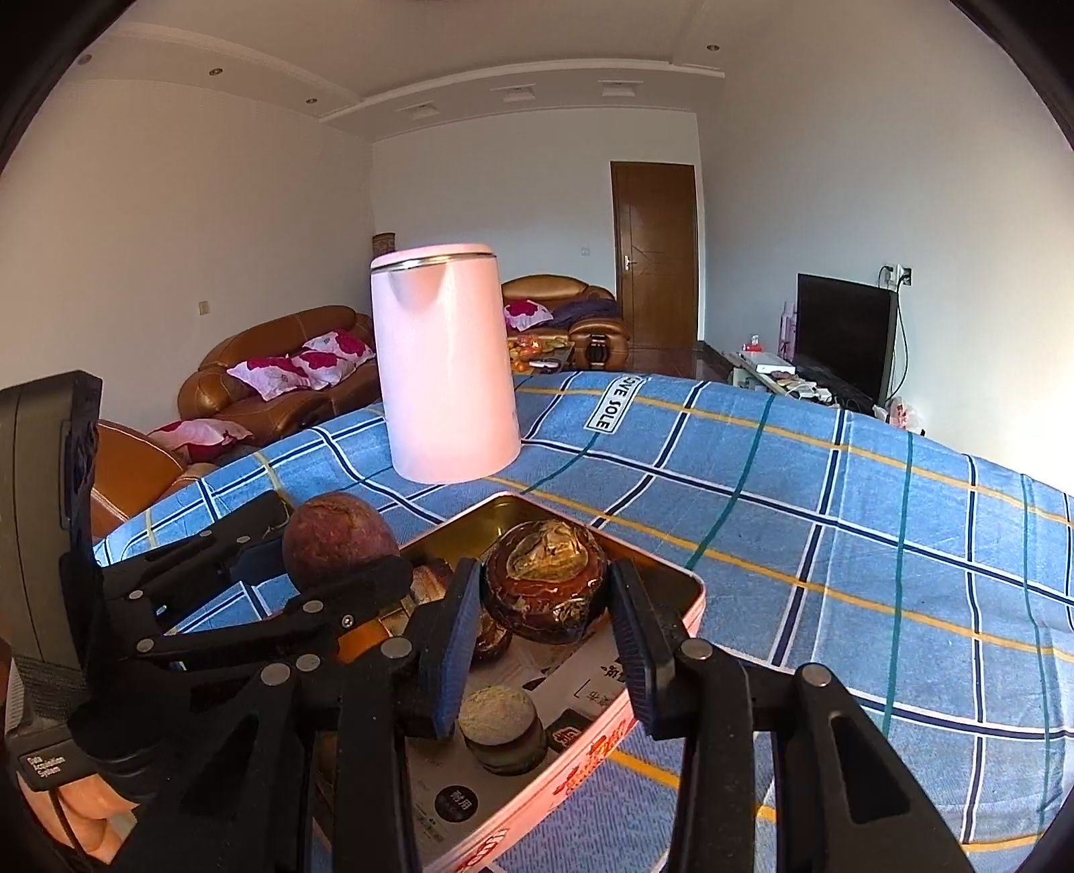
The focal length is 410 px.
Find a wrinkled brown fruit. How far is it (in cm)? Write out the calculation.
Location: (546, 585)
Endpoints: (541, 643), (548, 519)
Apparent size = √((548 - 541)² + (643 - 519)²) = 124 px
Real size ≈ 3.5 cm
Distance from the camera = focal length · real size / apparent size = 410 · 3.5 / 124 = 11.6 cm
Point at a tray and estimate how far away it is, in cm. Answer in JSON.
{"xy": [672, 581], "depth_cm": 19.9}
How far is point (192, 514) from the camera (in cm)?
29.8
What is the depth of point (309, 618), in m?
0.104
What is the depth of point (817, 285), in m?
1.454
